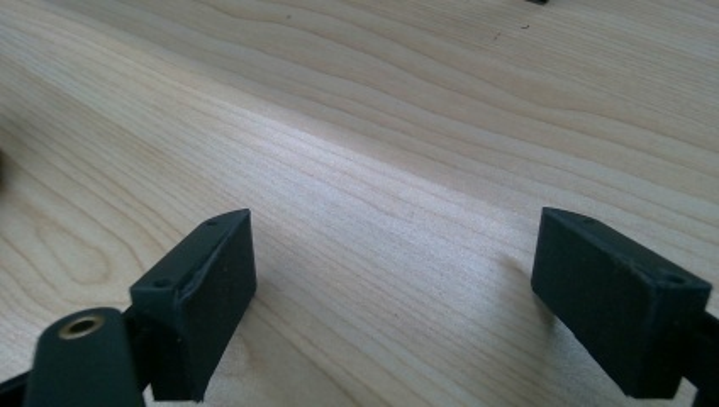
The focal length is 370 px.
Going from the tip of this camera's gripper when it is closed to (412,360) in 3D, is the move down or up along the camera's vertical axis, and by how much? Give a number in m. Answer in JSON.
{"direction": "down", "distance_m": 0.043}

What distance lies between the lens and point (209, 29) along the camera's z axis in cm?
20.2

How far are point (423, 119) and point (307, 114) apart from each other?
53 millimetres

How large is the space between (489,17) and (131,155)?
0.197 m

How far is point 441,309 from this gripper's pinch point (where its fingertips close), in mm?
37

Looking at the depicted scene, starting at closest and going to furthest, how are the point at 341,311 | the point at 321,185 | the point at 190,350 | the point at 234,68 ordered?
1. the point at 190,350
2. the point at 341,311
3. the point at 321,185
4. the point at 234,68

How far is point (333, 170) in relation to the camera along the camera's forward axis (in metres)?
0.154

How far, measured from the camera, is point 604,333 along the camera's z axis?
7.5 cm

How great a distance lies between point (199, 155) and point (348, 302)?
9.1 cm

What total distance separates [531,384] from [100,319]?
0.377 feet

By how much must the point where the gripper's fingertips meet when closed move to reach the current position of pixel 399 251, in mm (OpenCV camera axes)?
(6, 11, 23)

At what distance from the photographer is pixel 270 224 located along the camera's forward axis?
0.141 meters

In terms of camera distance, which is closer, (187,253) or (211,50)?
(187,253)

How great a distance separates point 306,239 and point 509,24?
16.7 cm

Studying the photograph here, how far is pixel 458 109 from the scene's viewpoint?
0.172 meters

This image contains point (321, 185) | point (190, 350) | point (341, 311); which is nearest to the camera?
point (190, 350)

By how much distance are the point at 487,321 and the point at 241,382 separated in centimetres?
8.1

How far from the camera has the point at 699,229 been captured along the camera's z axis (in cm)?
14.0

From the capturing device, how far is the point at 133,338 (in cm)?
6.1

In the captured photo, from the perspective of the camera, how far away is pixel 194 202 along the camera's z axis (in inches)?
5.75

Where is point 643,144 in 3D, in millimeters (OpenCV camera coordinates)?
(125, -26, 161)

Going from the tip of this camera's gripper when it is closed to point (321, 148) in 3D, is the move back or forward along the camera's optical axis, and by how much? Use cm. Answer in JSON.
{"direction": "forward", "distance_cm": 4.7}

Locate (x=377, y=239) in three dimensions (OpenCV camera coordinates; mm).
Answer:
(7, 14, 138)

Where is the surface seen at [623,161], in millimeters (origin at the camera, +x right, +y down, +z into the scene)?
(113, -18, 156)

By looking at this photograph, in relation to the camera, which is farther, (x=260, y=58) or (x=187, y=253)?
(x=260, y=58)

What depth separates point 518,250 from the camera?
0.136m
